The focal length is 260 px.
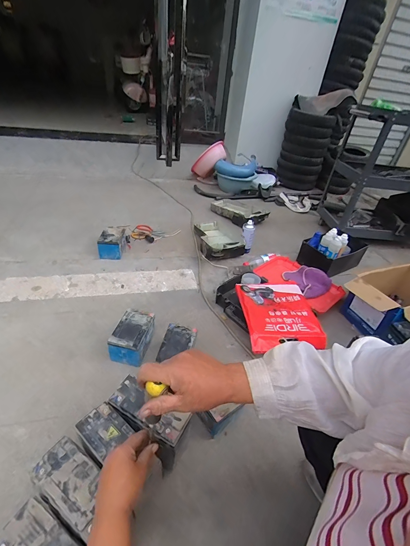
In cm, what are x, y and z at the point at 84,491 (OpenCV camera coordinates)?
(-21.2, 38.5, 46.4)

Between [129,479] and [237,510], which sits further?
[237,510]

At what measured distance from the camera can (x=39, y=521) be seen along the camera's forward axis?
42.8 centimetres

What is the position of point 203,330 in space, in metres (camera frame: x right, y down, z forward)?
(-0.004, 0.222, 1.012)

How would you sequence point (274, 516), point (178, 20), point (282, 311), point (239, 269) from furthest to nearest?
point (178, 20) > point (239, 269) > point (282, 311) > point (274, 516)

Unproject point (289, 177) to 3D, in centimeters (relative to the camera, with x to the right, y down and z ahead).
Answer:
(84.9, -95.2, 263.7)

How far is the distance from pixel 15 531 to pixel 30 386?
16.63 inches

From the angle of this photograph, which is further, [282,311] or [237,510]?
[282,311]

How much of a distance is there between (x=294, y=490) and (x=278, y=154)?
257.9 cm

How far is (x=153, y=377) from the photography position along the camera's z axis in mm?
361

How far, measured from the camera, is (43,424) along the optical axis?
2.273 ft

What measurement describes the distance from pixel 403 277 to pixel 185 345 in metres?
1.048

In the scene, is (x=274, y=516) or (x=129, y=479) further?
(x=274, y=516)

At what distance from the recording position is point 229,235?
1.604 m

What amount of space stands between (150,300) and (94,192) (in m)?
1.334

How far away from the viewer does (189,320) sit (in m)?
1.043

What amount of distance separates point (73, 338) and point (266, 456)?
70.6 cm

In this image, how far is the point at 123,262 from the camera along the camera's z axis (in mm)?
1319

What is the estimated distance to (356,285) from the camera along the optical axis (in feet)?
3.289

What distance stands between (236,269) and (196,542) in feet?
3.163

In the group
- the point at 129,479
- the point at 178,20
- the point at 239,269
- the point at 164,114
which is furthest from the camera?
the point at 164,114

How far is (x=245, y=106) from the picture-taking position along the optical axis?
2.410m

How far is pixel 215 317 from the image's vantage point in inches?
41.69
